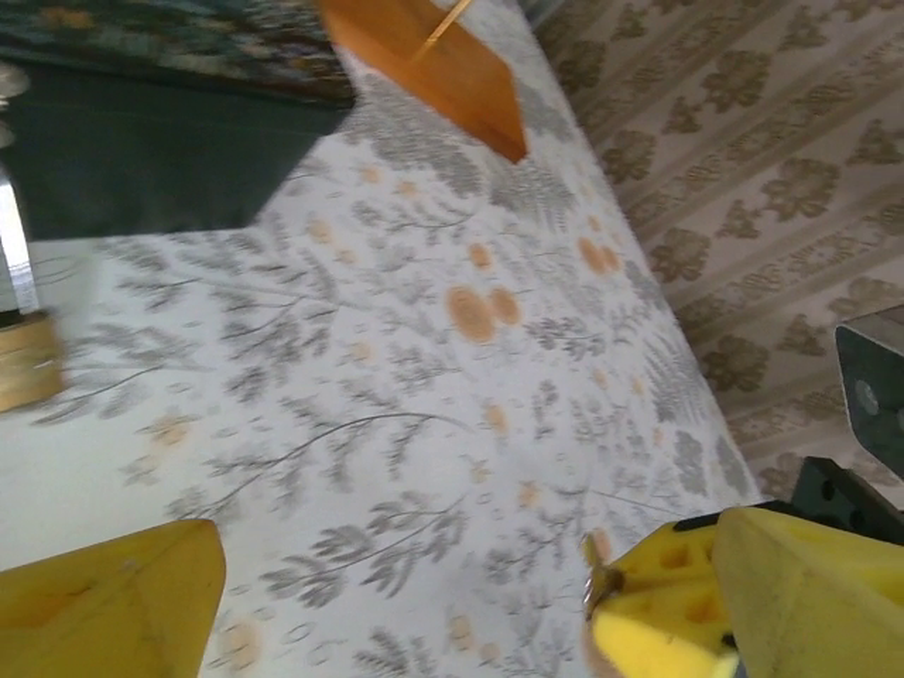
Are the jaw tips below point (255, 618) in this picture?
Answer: No.
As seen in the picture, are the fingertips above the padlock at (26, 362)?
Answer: No.
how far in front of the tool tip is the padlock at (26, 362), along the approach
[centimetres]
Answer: I'd say 6.6cm.
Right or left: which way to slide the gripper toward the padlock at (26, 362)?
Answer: Pretty sure it's left.
